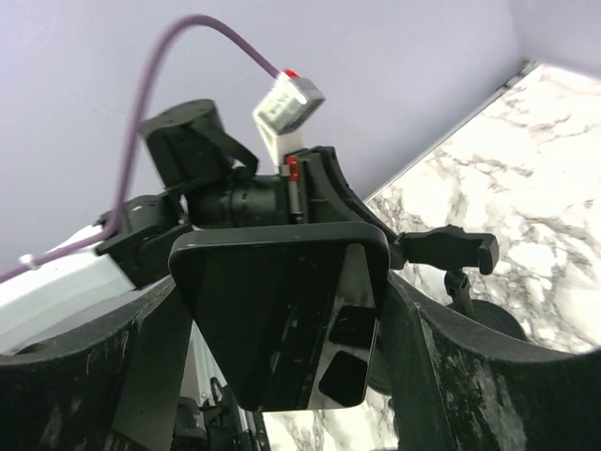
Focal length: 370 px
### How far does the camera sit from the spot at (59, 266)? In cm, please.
Roughly 31.5 cm.

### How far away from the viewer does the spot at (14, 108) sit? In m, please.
I'd estimate 0.468 m.

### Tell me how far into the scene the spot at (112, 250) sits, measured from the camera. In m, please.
Looks like 0.315 m.

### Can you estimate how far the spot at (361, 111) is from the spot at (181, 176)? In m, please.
I get 0.391 m.

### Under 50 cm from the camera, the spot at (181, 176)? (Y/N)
Y

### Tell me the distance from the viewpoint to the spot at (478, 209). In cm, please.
Roughly 54.3 cm from the viewpoint.

